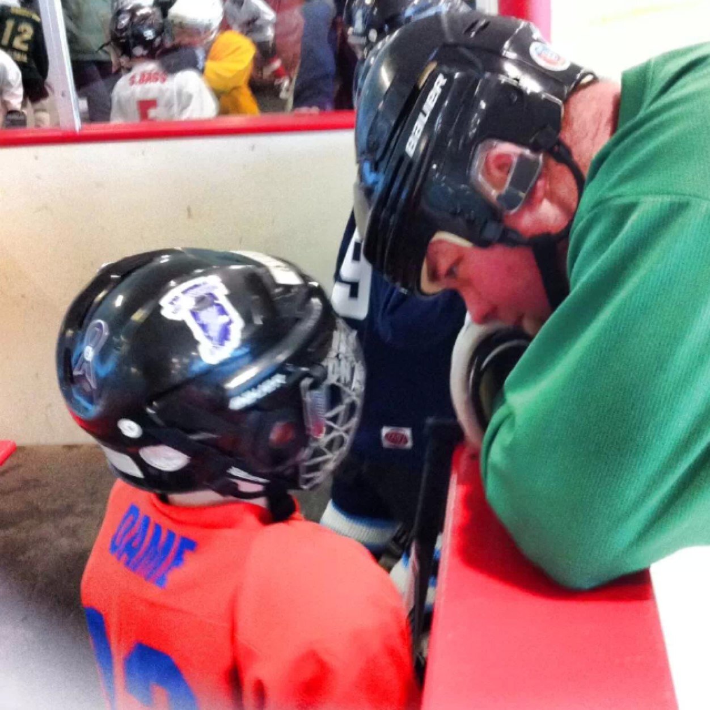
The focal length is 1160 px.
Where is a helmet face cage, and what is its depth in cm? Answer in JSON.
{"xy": [332, 409], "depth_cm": 119.2}
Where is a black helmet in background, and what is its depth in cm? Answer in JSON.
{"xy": [210, 372], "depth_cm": 109.8}
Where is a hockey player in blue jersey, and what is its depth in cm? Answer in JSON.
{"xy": [389, 394], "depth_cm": 160.2}
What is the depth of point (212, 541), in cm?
111.1
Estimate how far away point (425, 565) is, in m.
1.35
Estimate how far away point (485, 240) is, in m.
1.12
